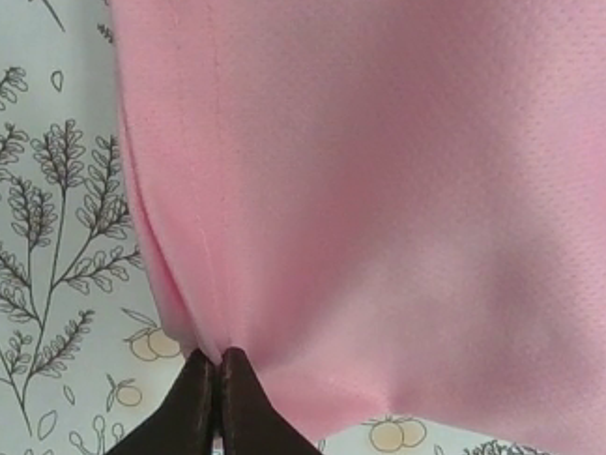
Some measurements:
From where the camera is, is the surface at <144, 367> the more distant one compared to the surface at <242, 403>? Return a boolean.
True
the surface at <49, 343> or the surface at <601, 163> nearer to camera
surface at <601, 163>
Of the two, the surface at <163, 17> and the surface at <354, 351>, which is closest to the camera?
surface at <163, 17>
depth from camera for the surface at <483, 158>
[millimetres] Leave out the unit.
152
